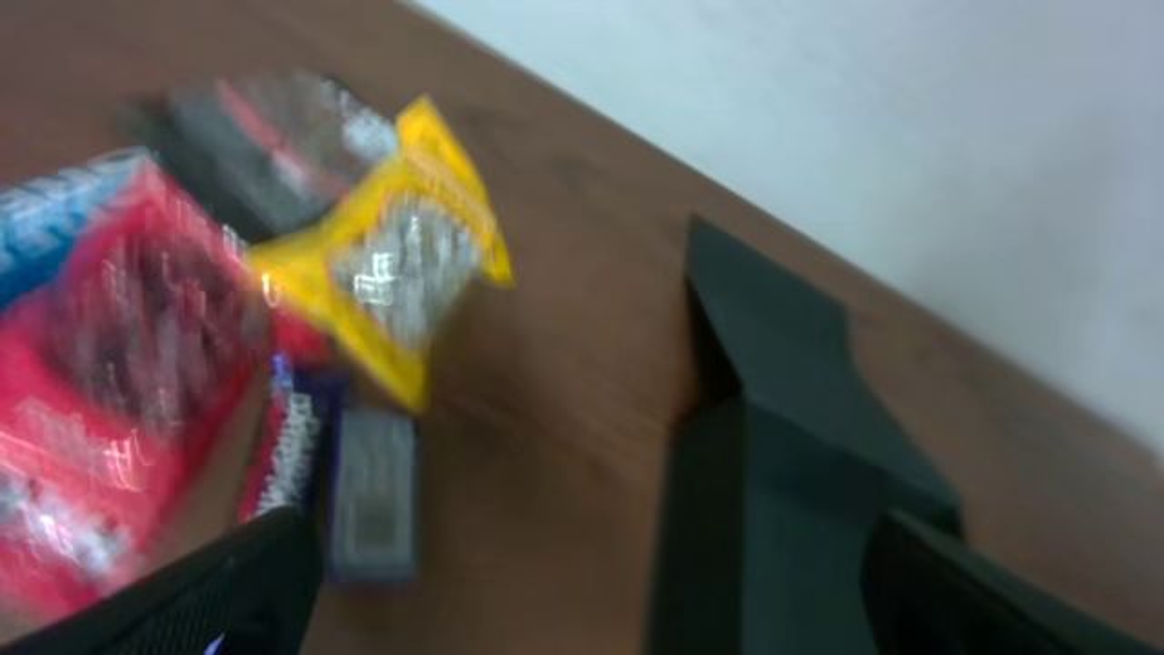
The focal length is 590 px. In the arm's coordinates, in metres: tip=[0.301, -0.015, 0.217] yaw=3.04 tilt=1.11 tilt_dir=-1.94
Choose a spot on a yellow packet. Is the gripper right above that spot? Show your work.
Yellow packet: pixel (373, 272)
Going straight down, the gripper lands at: (342, 649)
Gap right in the image ~ -0.030 m, ignoring height (the point only appears right of the landing spot because of the viewpoint)
Gap up in the image ~ 0.171 m
Image right, in the arm's axes = (cos(yaw), sin(yaw)) = (cos(3.04), sin(3.04)) = (-0.995, 0.101)
Image up, in the arm's axes = (-sin(yaw), cos(yaw)) = (-0.101, -0.995)
Move = gap right * image right + gap up * image up = -0.030 * (-0.995, 0.101) + 0.171 * (-0.101, -0.995) = (0.013, -0.173) m
Target = tip + move = (0.301, -0.015) + (0.013, -0.173) = (0.314, -0.188) m
Distance to move = sqrt(0.013**2 + (-0.173)**2) = 0.173 m
Lined up (within 0.02 m)? 0.173 >= 0.02, so no
